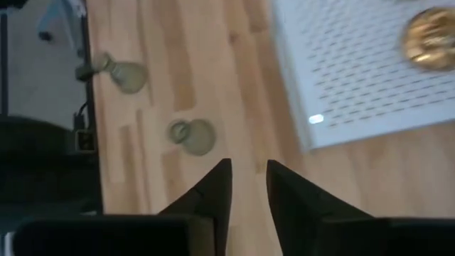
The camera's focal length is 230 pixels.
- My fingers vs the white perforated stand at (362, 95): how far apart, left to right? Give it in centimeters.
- It's 12.9cm right.
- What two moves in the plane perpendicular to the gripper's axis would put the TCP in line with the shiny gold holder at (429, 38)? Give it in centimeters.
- Needs 18.2cm right and 6.0cm up to point at the shiny gold holder at (429, 38).
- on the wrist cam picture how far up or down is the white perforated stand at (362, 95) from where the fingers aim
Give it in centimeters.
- Roughly 0.4cm up.
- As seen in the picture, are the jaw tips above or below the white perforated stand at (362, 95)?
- In the picture, the jaw tips are below the white perforated stand at (362, 95).
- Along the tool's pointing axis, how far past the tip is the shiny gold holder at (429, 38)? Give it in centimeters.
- Roughly 14.3cm.
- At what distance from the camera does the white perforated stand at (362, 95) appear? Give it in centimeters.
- The camera is 24.1cm from the white perforated stand at (362, 95).
